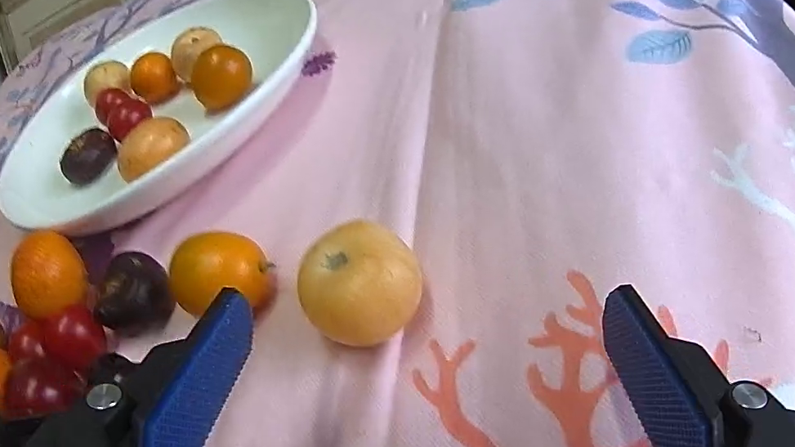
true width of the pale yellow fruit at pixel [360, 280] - 4 centimetres
